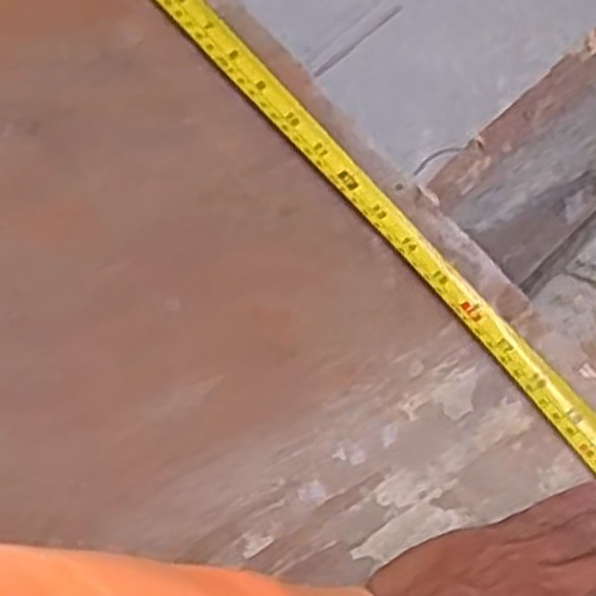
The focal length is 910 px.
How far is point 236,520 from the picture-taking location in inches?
16.67

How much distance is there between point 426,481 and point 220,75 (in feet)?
0.84

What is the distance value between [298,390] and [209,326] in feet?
0.19

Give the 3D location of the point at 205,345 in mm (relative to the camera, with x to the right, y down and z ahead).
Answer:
(-46, 25, 464)

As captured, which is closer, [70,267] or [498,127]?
[70,267]

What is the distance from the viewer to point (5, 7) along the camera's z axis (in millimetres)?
556

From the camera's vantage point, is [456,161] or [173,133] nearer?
[173,133]

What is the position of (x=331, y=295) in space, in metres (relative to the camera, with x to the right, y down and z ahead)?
(0.018, 0.000, 0.473)

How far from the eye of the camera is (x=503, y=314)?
0.47m

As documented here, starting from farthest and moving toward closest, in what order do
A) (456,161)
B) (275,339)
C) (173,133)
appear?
(456,161)
(173,133)
(275,339)

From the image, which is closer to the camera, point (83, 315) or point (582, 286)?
point (83, 315)

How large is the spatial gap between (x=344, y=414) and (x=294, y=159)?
0.15 metres

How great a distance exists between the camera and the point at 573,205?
0.50 m

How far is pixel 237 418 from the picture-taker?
17.57 inches

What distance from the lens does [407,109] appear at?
0.60 meters

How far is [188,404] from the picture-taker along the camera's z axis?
0.45 meters

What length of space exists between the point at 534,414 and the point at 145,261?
0.700 feet

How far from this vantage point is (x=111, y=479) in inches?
17.13

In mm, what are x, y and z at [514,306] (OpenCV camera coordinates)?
(111, 5, 464)

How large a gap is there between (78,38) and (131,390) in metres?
0.21

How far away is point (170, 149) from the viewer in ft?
1.68

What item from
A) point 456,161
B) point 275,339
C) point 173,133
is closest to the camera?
point 275,339

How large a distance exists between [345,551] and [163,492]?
0.09 meters
